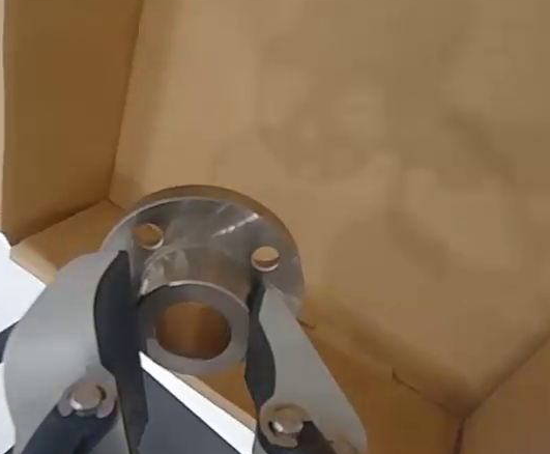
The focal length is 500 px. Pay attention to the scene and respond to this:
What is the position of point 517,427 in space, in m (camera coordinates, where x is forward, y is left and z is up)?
(0.175, -0.080, -0.066)

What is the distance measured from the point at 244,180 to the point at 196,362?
0.105m

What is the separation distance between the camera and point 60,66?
185 mm

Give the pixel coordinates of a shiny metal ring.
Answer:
(222, 225)

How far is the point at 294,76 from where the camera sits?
19.5 cm

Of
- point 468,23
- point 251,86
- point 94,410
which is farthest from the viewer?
point 251,86

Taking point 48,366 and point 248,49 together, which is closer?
point 48,366

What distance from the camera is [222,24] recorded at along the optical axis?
19.8cm

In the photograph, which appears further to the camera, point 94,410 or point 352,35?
point 352,35

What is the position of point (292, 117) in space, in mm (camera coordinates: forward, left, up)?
(201, -6, 41)

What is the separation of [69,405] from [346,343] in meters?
0.162

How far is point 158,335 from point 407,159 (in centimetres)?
11.3

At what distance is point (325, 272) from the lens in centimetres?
21.9

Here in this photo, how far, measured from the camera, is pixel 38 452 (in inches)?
2.83

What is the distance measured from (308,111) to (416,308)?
0.088 m

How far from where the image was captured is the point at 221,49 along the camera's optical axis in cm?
20.1

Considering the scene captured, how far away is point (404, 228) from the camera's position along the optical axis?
202 millimetres

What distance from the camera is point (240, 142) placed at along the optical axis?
212 mm
